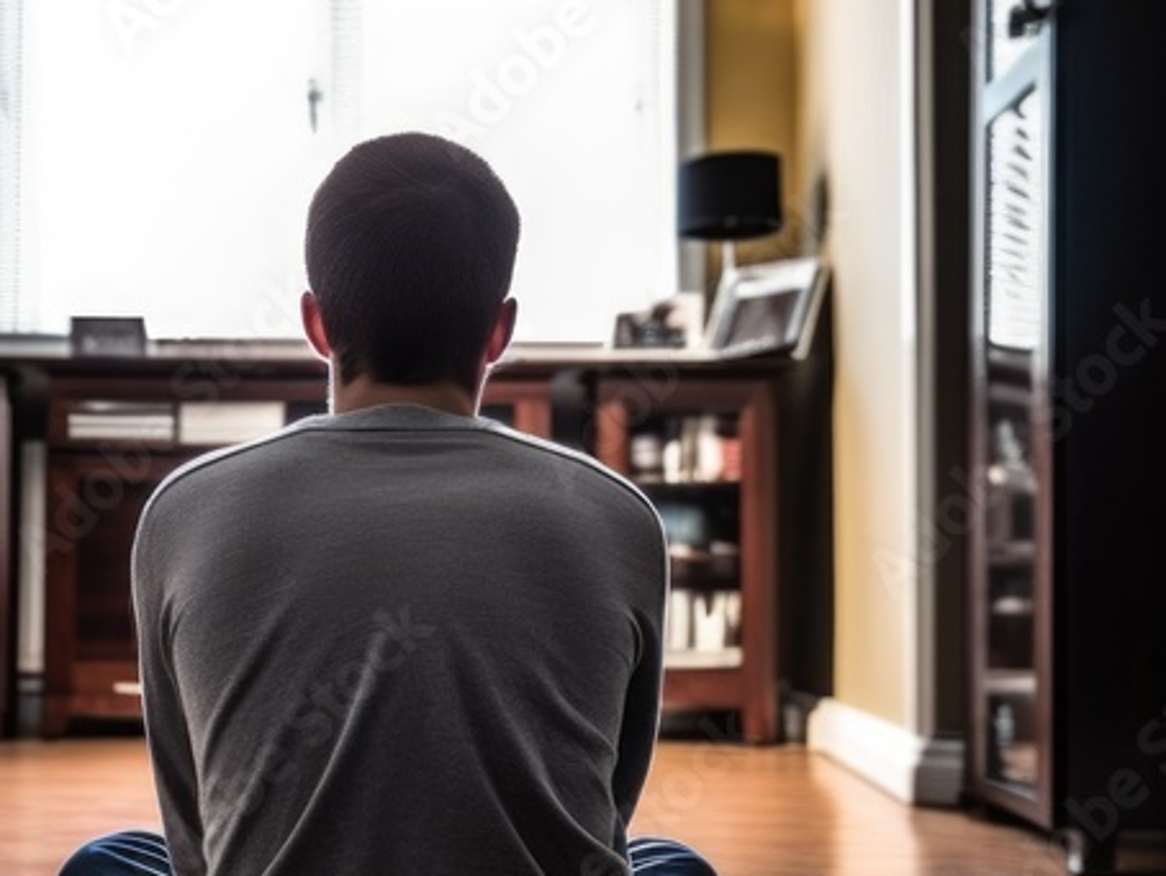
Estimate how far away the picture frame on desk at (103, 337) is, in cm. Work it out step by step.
Edge pixels: (68, 337), (148, 337)
True size: about 20.3 cm
Apparent size = 148 - 68 = 80 px
Focal length: about 1990 px
Distance = focal length * true size / apparent size = 1990 * 20.3 / 80 = 505.0 cm
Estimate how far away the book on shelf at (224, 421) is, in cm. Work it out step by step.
Edge pixels: (176, 424), (284, 424)
True size: about 26.3 cm
Apparent size = 284 - 176 = 108 px
Distance = focal length * true size / apparent size = 1990 * 26.3 / 108 = 484.6 cm
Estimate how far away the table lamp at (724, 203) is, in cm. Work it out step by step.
Edge pixels: (677, 197), (783, 197)
True size: about 25.7 cm
Apparent size = 783 - 677 = 106 px
Distance = focal length * true size / apparent size = 1990 * 25.7 / 106 = 482.5 cm
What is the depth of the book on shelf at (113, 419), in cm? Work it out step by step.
Edge pixels: (66, 420), (176, 424)
True size: about 26.9 cm
Apparent size = sqrt((176 - 66)^2 + (424 - 420)^2) = 110 px
Distance = focal length * true size / apparent size = 1990 * 26.9 / 110 = 486.6 cm
